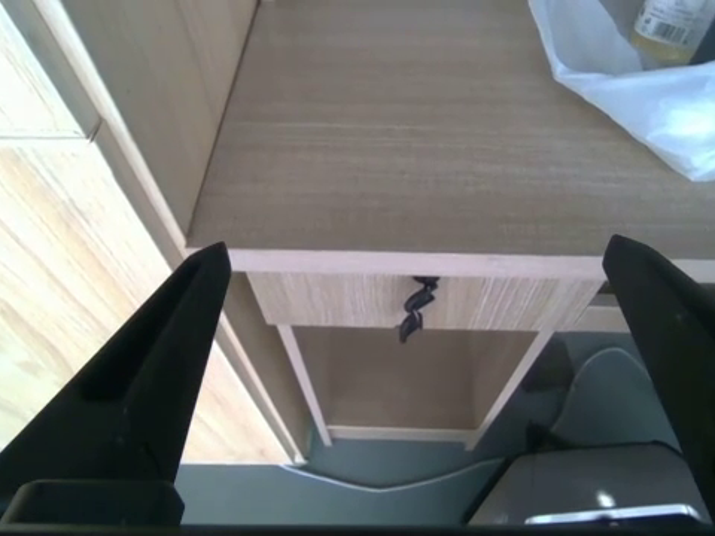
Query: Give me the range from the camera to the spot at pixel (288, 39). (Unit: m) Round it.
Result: about 0.49 meters
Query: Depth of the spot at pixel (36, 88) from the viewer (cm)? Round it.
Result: about 23 centimeters
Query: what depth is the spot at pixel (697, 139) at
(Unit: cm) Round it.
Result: about 35 centimeters
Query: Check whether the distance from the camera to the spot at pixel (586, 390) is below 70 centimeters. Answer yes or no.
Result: no
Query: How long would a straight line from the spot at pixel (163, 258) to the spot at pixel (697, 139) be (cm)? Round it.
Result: about 40 centimeters
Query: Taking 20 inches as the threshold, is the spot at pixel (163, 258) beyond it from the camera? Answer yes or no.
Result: no
